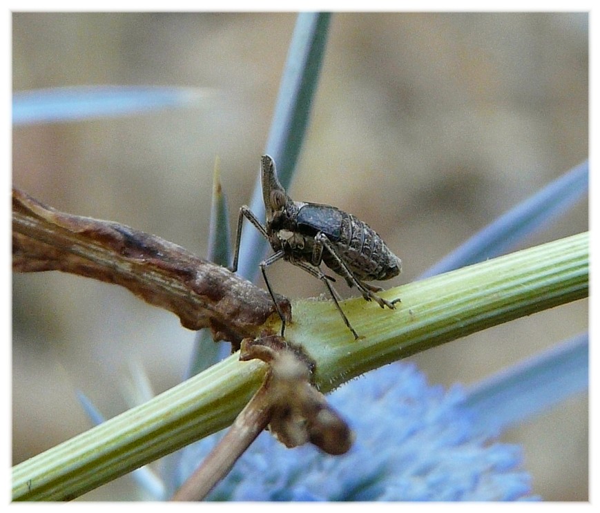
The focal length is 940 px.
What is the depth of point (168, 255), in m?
0.032
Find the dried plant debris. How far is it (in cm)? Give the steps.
Location: (139, 269)
Endpoints: (12, 219), (290, 317)
Size in pixels = sqrt((290 - 12)**2 + (317 - 219)**2) = 295 px
True size ~ 1.0 cm
Distance from the camera = focal length * true size / size in pixels = 940 * 1.0 / 295 = 3.2 cm
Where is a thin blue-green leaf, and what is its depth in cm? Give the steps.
Location: (287, 120)
Endpoints: (246, 275), (318, 14)
Size in pixels = sqrt((318 - 246)**2 + (275 - 14)**2) = 271 px
True size ~ 1.2 cm
Distance from the camera = focal length * true size / size in pixels = 940 * 1.2 / 271 = 4.2 cm
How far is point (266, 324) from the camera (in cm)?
3.2
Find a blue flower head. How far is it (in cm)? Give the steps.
Location: (380, 451)
Endpoints: (179, 468), (516, 446)
Size in pixels = sqrt((516 - 179)**2 + (468 - 446)**2) = 338 px
True size ~ 1.7 cm
Distance from the camera = focal length * true size / size in pixels = 940 * 1.7 / 338 = 4.7 cm
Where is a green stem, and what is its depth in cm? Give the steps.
Location: (331, 357)
Endpoints: (12, 485), (584, 249)
Size in pixels = sqrt((584 - 12)**2 + (485 - 249)**2) = 619 px
True size ~ 2.1 cm
Distance from the camera = focal length * true size / size in pixels = 940 * 2.1 / 619 = 3.2 cm
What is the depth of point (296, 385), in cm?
2.9
